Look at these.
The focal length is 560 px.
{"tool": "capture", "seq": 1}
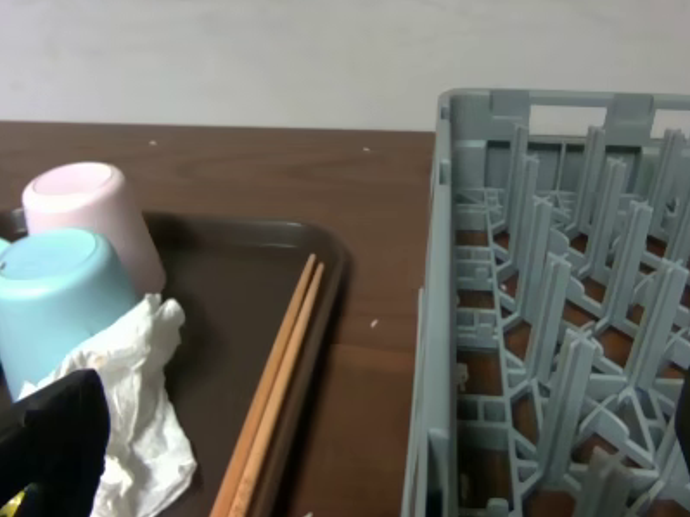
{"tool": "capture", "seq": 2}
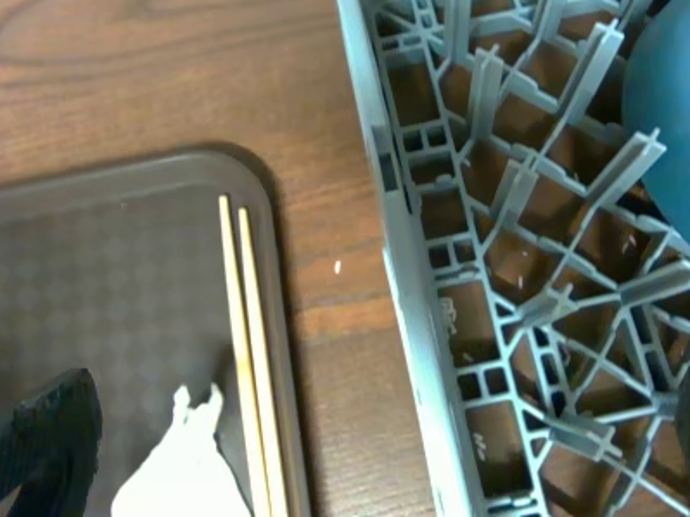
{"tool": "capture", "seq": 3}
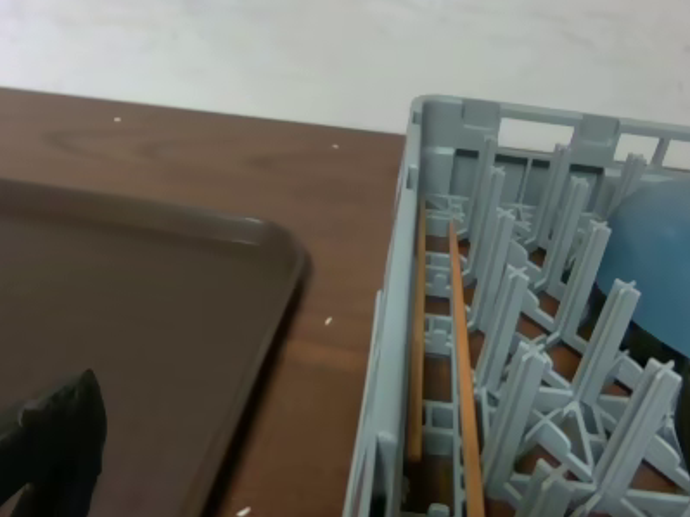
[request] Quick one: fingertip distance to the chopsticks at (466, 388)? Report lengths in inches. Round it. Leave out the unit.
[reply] 8
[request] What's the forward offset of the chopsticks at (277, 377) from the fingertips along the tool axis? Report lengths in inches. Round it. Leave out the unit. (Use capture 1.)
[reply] 6
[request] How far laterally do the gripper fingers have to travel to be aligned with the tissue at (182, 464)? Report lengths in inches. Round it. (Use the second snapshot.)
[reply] 4 to the left
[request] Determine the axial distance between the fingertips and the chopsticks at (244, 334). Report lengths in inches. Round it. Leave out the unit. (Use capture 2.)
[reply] 7
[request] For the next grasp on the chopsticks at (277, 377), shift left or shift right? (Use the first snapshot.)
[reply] left
